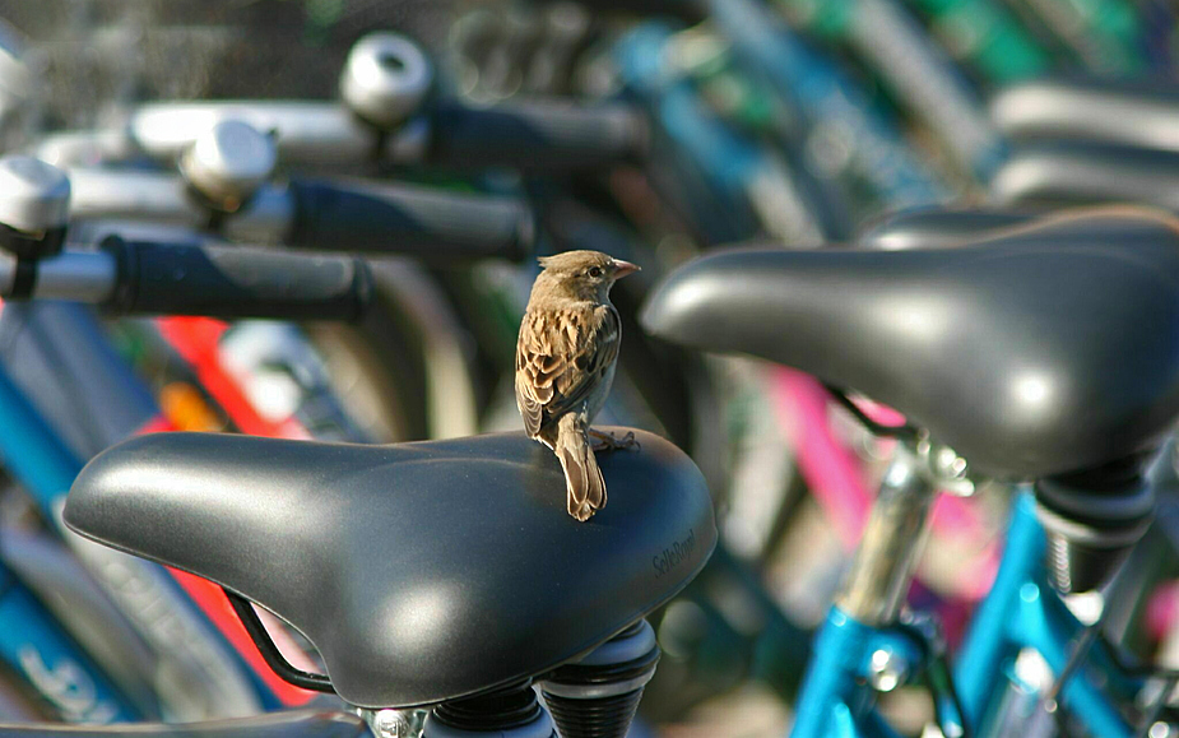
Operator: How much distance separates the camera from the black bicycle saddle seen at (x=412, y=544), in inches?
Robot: The depth is 27in.
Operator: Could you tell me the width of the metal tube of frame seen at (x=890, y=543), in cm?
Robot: I'd say 3cm.
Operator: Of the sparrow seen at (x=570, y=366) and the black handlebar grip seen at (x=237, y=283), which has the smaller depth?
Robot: Closer: the sparrow
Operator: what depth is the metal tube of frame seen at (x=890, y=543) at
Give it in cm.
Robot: 99cm.
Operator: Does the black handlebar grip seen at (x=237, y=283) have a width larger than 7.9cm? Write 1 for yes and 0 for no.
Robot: 0
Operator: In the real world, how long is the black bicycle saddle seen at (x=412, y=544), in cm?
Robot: Around 23cm, longest side.
